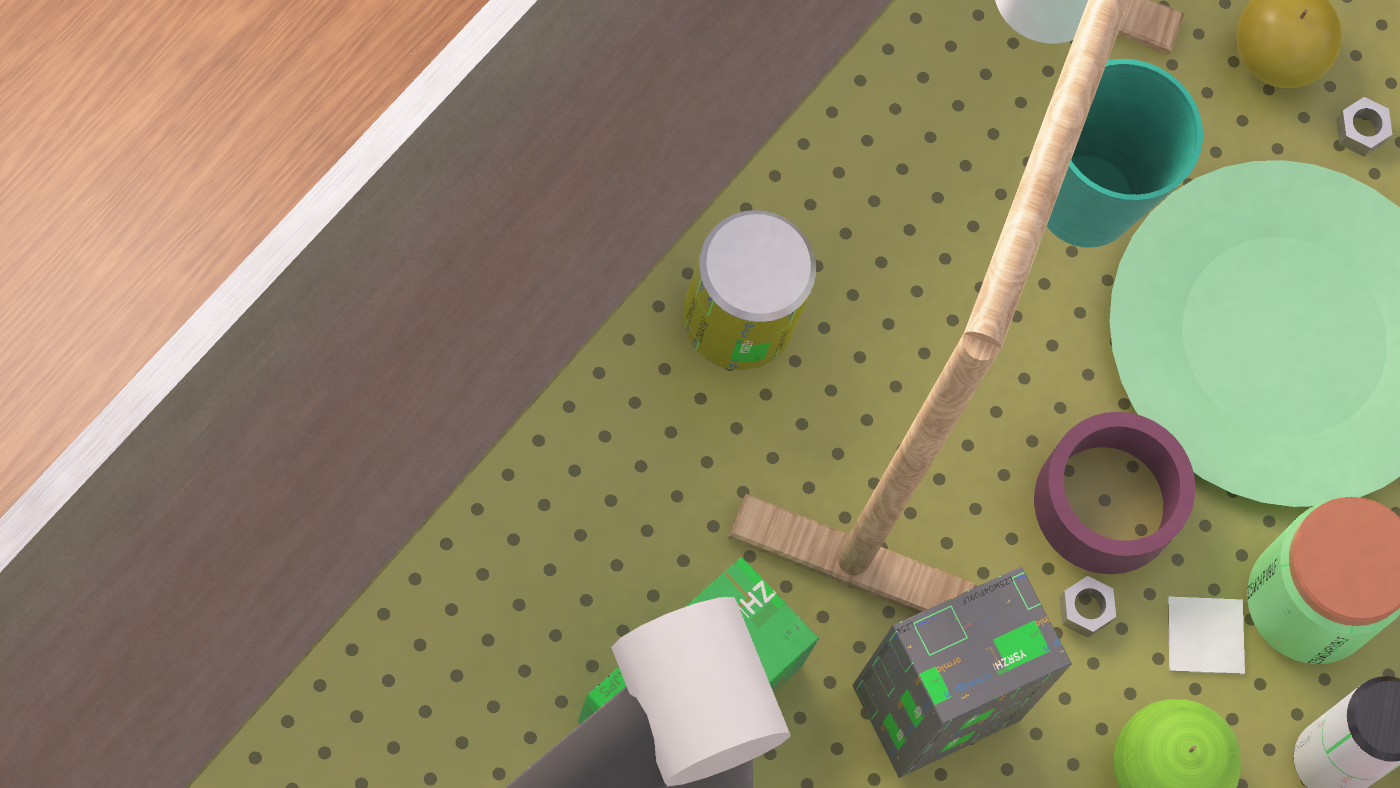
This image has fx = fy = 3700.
**Please compare the nut at (1370, 114) and the cup at (1127, 153) and say which is nearer to the camera.**
The cup.

**Let me know the depth of the can at (748, 289). Give it in centimetres.**
232 cm.

**How far from the cup at (1127, 153) is the can at (748, 289) (centimetres)?**
30 cm.

**Check whether the distance from the camera to the point at (1070, 207) is below 400 cm.**
Yep.

**Please report the distance between the lens and the box at (960, 671). Give it in centimetres.**
220 cm.

**I'd like the distance from the camera to the point at (1272, 554). Give it in centimetres.**
235 cm.

